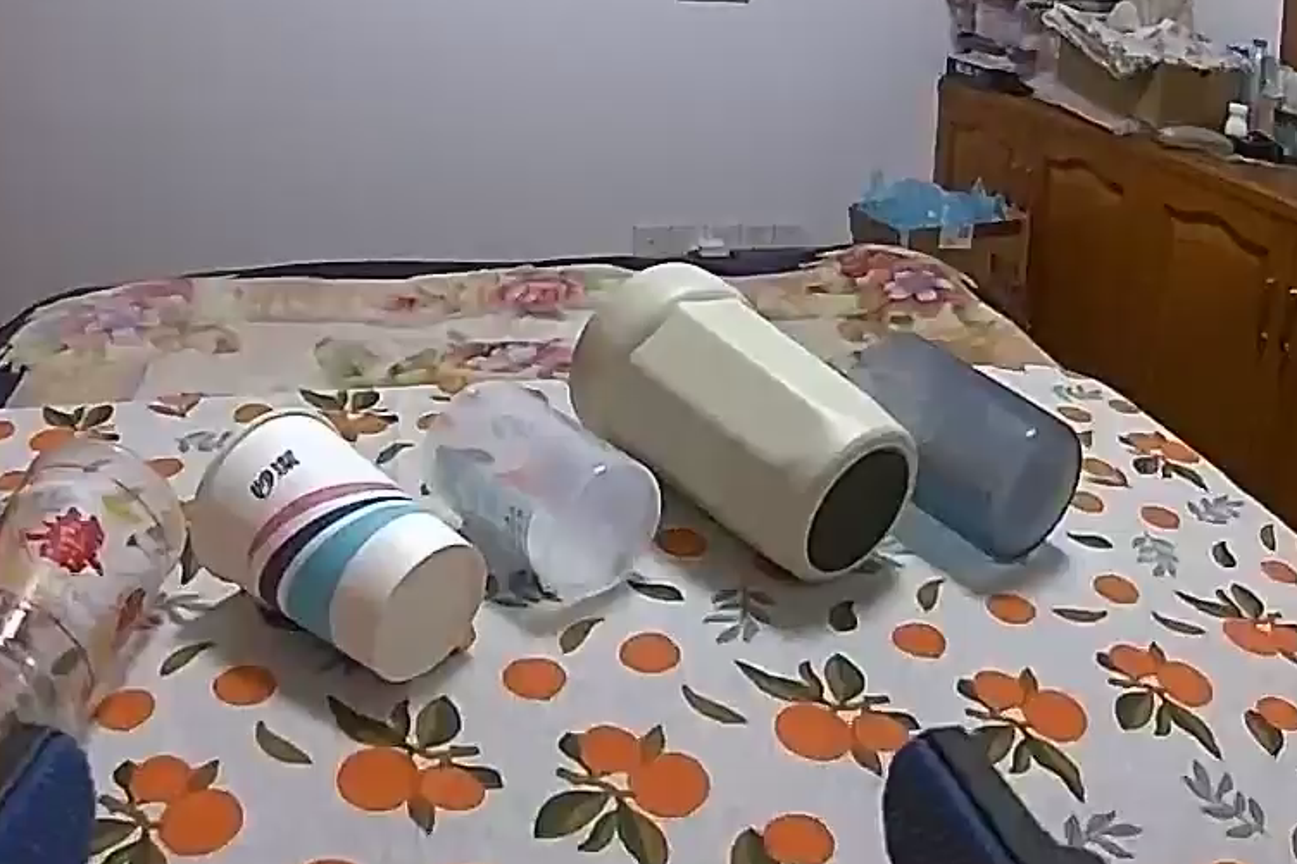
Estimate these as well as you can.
If the image were rotated 90 degrees counterclockwise, would the white striped cup be below or above the cream flask? Format: JSON
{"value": "below"}

If the arm must stay on the far side of the white striped cup from the blue tumbler, which side of the white striped cup should it be on, right or left? Format: JSON
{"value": "left"}

To retreat from the blue tumbler, should a gripper at the image's centre head right or left in the picture? Format: JSON
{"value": "left"}

